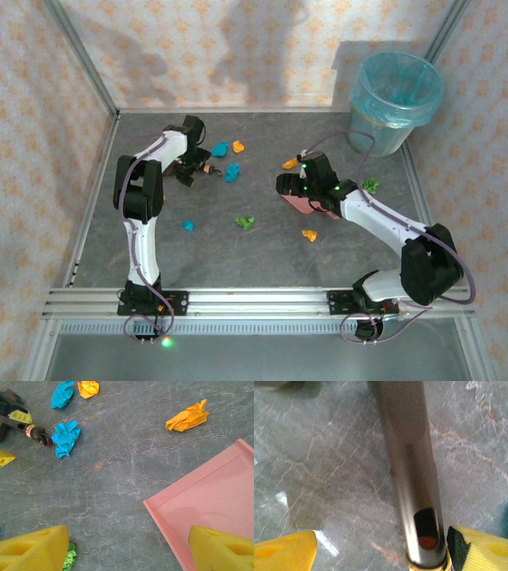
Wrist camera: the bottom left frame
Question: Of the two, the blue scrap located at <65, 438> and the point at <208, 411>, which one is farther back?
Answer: the blue scrap located at <65, 438>

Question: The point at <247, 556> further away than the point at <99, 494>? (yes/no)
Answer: no

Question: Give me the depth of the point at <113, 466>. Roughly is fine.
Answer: 253 mm

